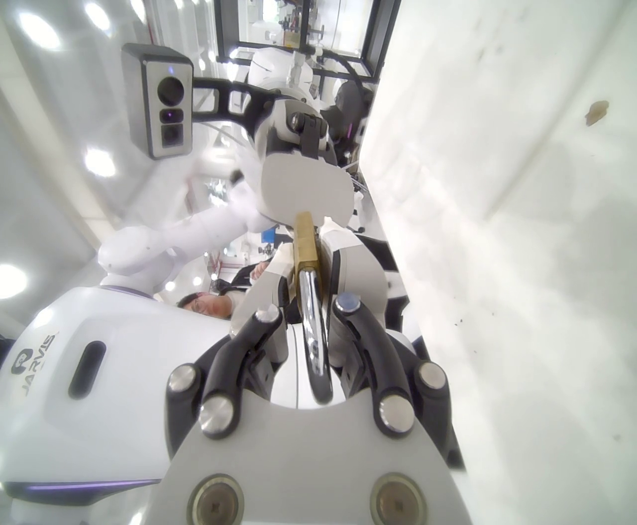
Q1. From the camera, how far is the spot at (x=81, y=461)? I need it in cm.
A1. 23.6 centimeters

Q2. From the camera, how far is the spot at (x=445, y=180)? I need it in cm.
A2. 25.7 centimeters

Q3. From the camera, how far is the spot at (x=438, y=398)? I need it in cm.
A3. 6.5 centimeters

Q4. From the camera, how far is the spot at (x=157, y=92)? I need it in cm.
A4. 14.3 centimeters

Q5. From the camera, how far is the spot at (x=71, y=353)? I need it in cm.
A5. 27.3 centimeters

Q6. From the camera, how far is the spot at (x=502, y=83)? I need it in cm.
A6. 18.3 centimeters

